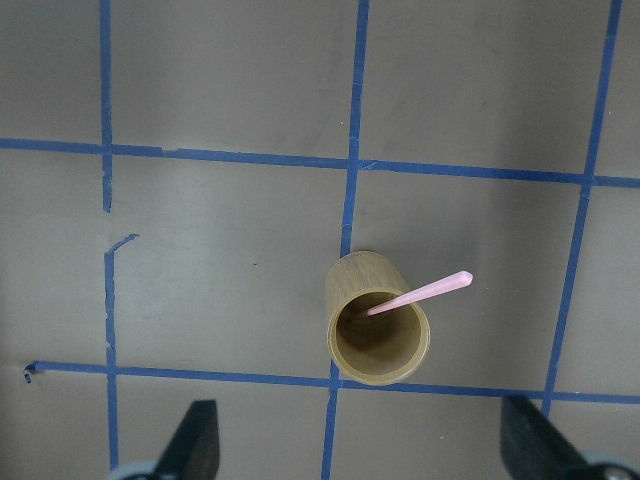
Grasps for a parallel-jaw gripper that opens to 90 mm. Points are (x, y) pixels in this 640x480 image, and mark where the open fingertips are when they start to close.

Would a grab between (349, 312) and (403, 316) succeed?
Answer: No

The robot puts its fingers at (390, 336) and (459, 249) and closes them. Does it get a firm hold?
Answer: Yes

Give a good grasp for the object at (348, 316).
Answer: [[322, 309], [430, 319]]

